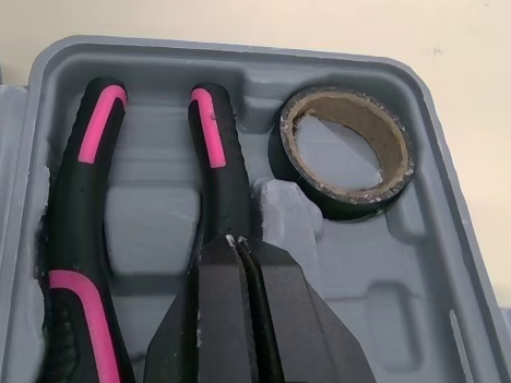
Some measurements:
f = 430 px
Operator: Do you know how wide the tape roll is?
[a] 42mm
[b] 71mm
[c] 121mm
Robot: a
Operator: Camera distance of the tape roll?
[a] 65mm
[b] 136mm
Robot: b
